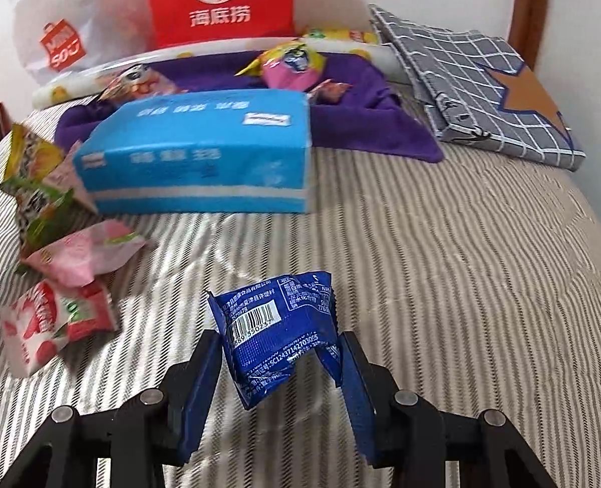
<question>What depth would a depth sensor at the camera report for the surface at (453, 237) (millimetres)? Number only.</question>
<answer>201</answer>
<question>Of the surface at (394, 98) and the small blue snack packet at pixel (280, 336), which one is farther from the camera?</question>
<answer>surface at (394, 98)</answer>
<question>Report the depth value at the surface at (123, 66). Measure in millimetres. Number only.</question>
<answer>361</answer>
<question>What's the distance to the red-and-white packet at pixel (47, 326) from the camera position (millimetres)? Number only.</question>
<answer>112</answer>
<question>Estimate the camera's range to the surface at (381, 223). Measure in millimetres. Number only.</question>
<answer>204</answer>
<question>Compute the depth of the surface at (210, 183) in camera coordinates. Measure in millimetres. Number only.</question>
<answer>180</answer>
